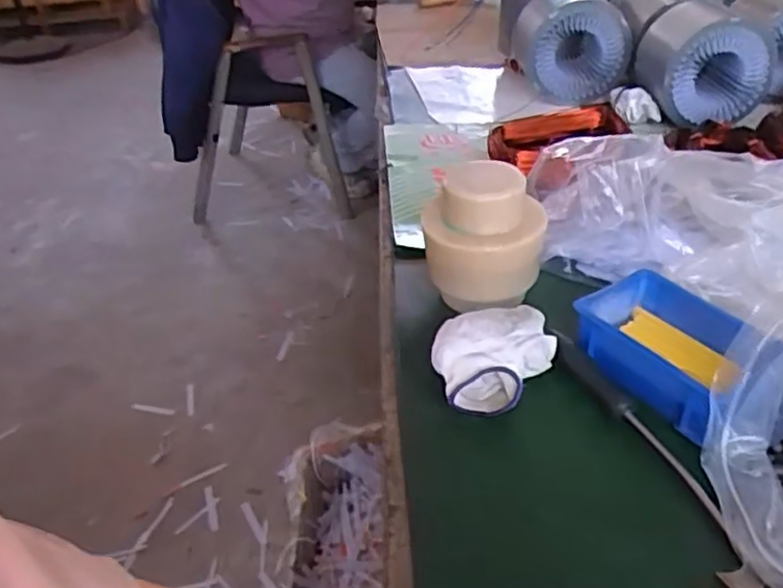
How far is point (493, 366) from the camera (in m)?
0.56
